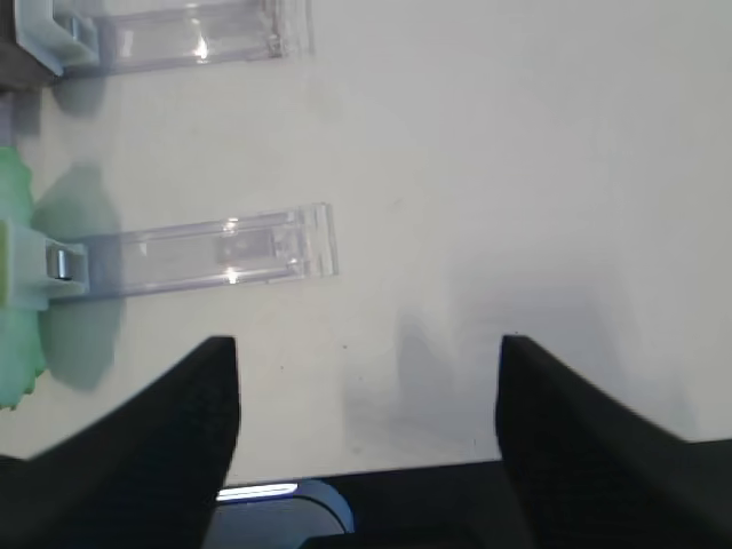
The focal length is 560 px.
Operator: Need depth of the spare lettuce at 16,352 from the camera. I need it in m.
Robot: 0.249 m from the camera.
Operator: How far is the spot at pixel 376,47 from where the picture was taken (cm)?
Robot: Estimated at 31.6 cm.
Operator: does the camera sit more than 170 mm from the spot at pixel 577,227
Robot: Yes
